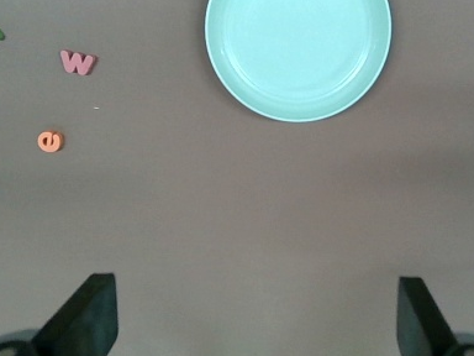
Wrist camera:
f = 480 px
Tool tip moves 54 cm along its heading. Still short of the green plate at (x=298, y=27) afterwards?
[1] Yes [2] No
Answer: 2
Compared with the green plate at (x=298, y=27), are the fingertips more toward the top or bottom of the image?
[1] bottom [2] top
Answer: 1
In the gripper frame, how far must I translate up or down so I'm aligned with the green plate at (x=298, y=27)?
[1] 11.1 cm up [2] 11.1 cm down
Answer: 1
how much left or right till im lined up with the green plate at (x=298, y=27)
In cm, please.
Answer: 2.0 cm to the right.
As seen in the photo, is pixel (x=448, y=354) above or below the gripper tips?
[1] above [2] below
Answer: 2
